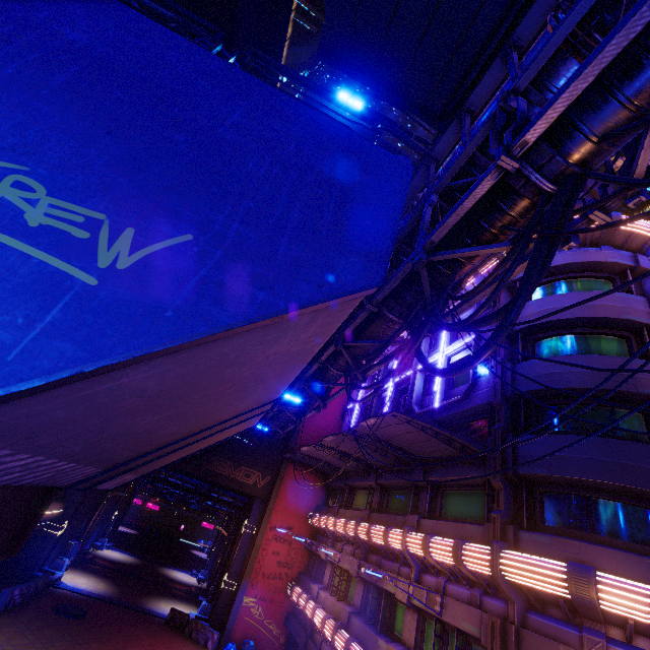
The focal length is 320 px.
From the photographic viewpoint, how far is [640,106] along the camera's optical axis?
4465 millimetres

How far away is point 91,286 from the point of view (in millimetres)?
2820

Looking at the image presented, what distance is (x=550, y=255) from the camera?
17.5 ft

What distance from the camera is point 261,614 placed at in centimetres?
2314

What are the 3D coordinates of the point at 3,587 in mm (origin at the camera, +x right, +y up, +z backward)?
(-19704, -16093, -19922)

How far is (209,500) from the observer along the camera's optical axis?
1214 inches

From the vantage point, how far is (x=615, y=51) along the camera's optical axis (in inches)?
158

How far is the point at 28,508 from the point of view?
18.1 feet

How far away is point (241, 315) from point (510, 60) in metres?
8.60

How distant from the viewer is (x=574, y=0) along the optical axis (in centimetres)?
595

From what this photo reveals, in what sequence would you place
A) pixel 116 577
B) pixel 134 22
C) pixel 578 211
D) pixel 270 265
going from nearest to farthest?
pixel 270 265
pixel 134 22
pixel 578 211
pixel 116 577

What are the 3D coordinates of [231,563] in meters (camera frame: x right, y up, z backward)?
(-7.87, -19.95, -27.22)

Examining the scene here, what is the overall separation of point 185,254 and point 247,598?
28808mm

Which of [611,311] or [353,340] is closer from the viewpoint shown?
[353,340]

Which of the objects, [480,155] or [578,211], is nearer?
[578,211]

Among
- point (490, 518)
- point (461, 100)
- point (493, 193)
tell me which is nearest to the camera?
point (493, 193)

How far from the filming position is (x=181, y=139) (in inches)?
154

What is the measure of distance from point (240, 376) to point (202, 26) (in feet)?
19.9

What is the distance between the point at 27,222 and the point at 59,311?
0.94 m

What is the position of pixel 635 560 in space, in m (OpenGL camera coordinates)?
(7.88, -5.97, -8.25)

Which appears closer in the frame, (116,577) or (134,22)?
(134,22)

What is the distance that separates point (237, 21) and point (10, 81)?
213 ft

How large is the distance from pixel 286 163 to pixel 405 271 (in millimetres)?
4559
